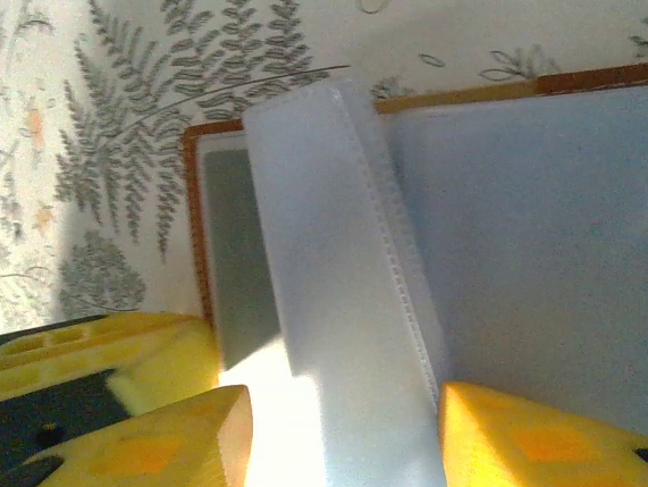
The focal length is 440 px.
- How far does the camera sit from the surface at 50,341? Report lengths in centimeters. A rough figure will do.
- I'd say 14 cm.
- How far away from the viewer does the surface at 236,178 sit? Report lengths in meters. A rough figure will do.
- It's roughly 0.13 m from the lens.
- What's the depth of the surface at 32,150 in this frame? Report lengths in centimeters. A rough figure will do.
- Somewhere near 21 cm.
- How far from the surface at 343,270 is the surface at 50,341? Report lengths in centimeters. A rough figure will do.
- roughly 10 cm
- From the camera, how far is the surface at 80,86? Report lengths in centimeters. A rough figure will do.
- 18 cm from the camera.
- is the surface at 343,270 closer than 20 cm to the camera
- yes
